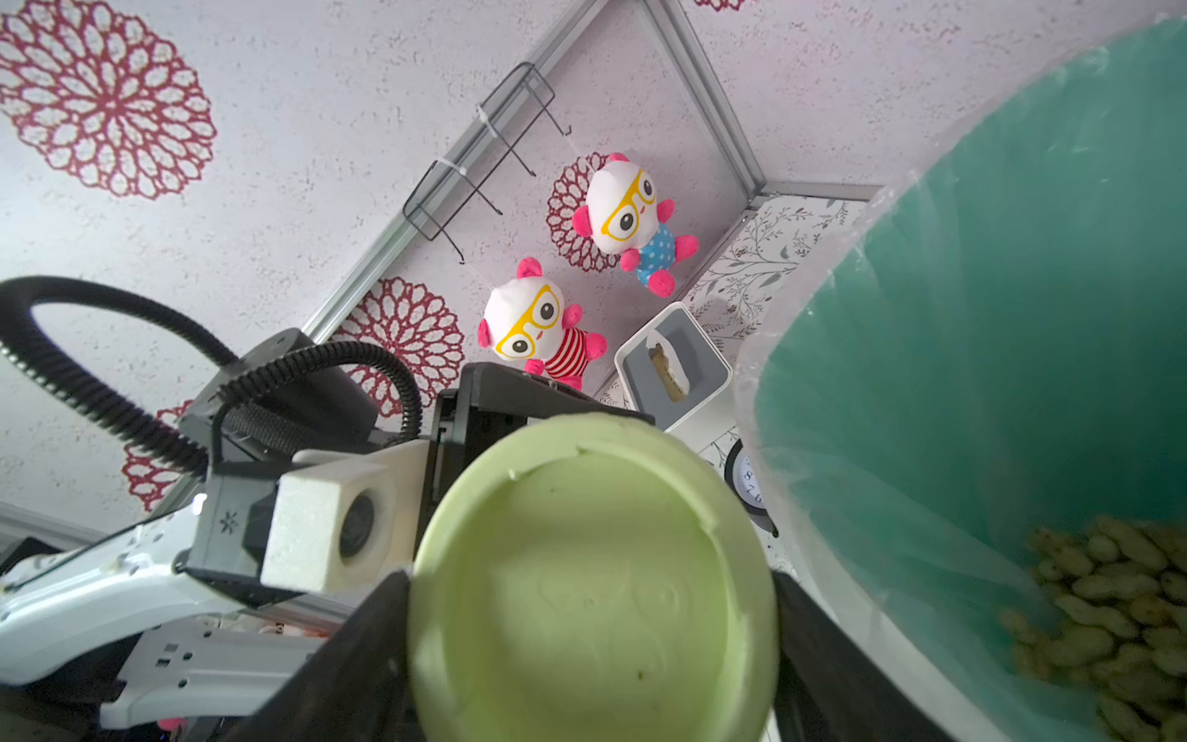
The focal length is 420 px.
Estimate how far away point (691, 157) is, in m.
0.688
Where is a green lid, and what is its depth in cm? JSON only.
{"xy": [591, 614], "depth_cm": 8.2}
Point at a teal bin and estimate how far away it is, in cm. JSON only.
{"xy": [962, 397], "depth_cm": 20.9}
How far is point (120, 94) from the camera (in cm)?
42.9
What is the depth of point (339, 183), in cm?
52.8
